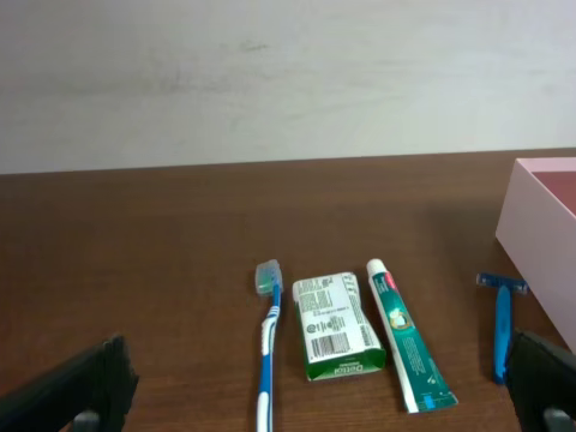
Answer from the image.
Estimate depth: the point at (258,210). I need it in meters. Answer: Close to 0.502 m.
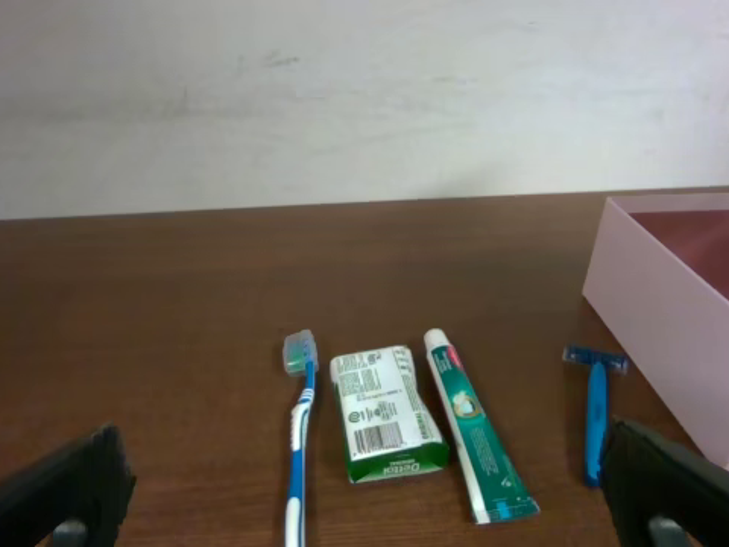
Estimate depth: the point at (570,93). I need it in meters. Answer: Close to 0.582 m.
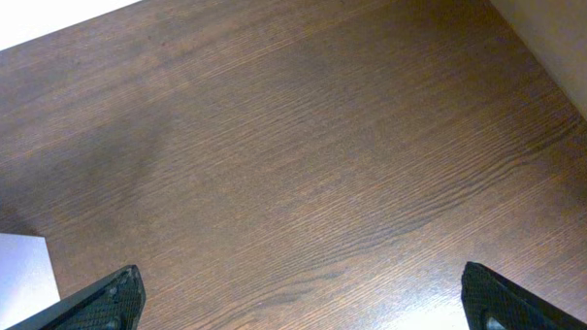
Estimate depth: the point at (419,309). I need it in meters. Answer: Close to 0.326 m.
